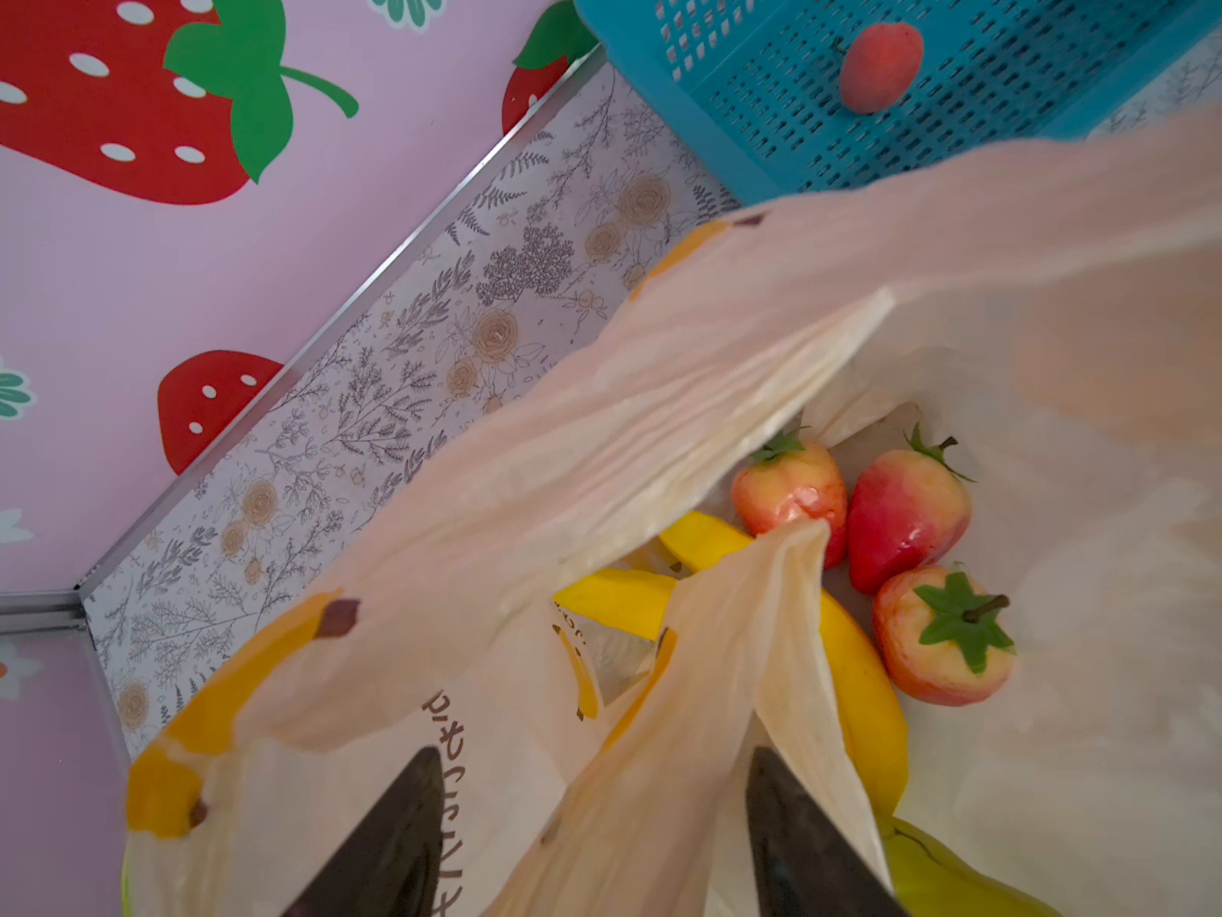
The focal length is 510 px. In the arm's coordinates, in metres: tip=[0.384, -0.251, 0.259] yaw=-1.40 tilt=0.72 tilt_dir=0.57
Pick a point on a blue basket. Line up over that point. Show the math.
Blue basket: at (1033, 68)
Going straight down, the gripper lands at: (716, 639)
Error right in the picture: about 0.206 m
Error up in the picture: about 0.319 m
Picture right, in the arm's axes = (cos(yaw), sin(yaw)) = (cos(-1.40), sin(-1.40)) = (0.170, -0.985)
Picture up, in the arm's axes = (-sin(yaw), cos(yaw)) = (0.985, 0.170)
Move = error right * picture right + error up * picture up = 0.206 * (0.170, -0.985) + 0.319 * (0.985, 0.170) = (0.349, -0.149) m
Goal = tip + move = (0.384, -0.251) + (0.349, -0.149) = (0.733, -0.400) m
Length of the move = sqrt(0.349^2 + (-0.149)^2) = 0.379 m
Already lined up (within 0.02 m)? 0.379 >= 0.02, so no
